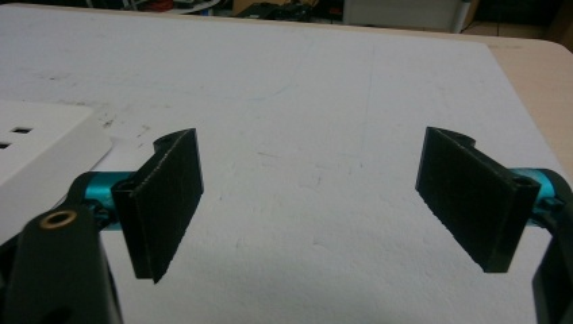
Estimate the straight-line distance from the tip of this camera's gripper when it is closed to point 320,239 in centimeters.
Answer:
4.1

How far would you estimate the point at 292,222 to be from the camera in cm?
14.9

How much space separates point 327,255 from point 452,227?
58 millimetres

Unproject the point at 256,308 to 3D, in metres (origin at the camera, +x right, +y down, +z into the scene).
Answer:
(-0.012, 0.058, 0.117)

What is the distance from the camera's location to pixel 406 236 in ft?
0.459

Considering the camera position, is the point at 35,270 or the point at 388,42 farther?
the point at 388,42

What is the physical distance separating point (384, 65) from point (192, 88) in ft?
0.592

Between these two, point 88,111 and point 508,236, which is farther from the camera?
point 88,111

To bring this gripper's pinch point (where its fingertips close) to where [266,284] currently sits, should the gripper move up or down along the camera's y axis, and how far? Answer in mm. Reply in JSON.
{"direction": "down", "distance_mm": 44}

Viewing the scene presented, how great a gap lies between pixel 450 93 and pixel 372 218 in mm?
152

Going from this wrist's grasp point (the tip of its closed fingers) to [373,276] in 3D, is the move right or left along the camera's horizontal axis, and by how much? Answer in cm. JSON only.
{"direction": "right", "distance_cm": 2.9}

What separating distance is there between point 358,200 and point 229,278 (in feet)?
0.254

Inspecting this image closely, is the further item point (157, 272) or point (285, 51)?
point (285, 51)

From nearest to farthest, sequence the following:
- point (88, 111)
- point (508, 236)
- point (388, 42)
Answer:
point (508, 236) → point (88, 111) → point (388, 42)

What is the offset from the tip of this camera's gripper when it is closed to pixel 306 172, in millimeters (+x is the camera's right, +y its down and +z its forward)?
(3, -3, 63)

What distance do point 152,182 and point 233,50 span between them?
280mm

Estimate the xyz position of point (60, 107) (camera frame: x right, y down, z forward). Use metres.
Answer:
(-0.141, -0.035, 0.182)

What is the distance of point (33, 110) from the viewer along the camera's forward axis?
0.182 m

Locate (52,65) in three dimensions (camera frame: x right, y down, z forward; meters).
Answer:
(-0.248, -0.103, 0.309)

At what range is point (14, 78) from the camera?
0.932 feet

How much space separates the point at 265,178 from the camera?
0.567 feet

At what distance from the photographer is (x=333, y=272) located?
0.128 m

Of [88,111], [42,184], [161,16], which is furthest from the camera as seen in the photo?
[161,16]

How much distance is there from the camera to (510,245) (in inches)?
2.88

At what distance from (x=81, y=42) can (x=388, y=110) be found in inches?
14.73

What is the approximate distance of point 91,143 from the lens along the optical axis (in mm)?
179

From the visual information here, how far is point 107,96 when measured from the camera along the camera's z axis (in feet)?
0.828
